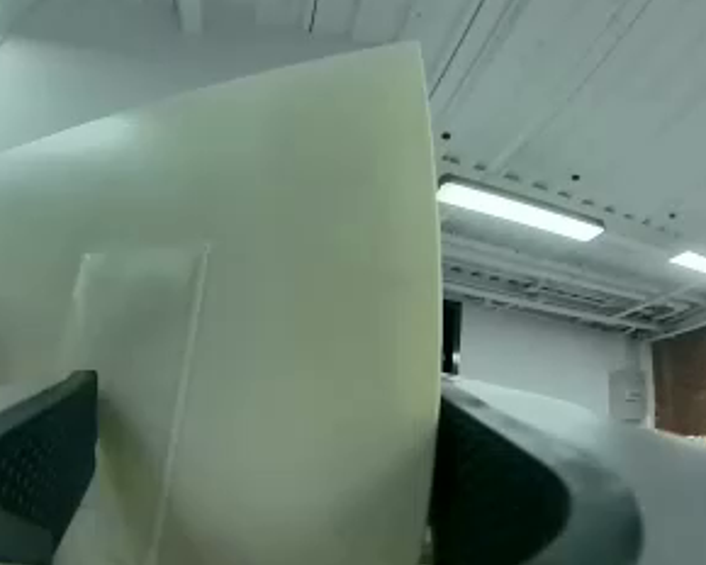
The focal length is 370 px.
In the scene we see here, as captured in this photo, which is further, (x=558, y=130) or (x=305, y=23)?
(x=558, y=130)

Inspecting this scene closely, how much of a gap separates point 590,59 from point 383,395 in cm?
228.9

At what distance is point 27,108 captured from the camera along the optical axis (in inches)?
38.59

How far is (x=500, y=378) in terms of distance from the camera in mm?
5138

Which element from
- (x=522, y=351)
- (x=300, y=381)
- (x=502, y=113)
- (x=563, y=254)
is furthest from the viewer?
(x=522, y=351)

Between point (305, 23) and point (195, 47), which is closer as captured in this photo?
point (195, 47)

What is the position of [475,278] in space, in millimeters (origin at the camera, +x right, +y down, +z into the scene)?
(1554, -14, 4808)

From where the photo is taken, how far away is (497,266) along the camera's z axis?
13.280 feet

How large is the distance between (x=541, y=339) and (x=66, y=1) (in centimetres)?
649.4

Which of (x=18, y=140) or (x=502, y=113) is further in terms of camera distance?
(x=502, y=113)

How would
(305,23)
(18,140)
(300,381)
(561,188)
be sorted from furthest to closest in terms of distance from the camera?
(561,188)
(305,23)
(18,140)
(300,381)

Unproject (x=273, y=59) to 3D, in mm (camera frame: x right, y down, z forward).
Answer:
(-322, -989, 1414)

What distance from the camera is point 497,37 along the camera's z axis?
5.155 ft

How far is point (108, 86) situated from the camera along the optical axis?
3.684ft

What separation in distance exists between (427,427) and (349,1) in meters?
1.86

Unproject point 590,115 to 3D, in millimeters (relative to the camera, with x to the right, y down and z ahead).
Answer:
(1487, -901, 1992)

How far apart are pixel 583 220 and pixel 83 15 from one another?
317.1 centimetres

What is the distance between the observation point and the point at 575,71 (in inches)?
67.53

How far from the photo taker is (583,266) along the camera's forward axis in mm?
4023

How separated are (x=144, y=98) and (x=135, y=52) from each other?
12.19 inches

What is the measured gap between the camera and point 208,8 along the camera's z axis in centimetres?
131.8

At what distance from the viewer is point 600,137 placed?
2148 millimetres

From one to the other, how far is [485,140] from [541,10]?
94.5cm
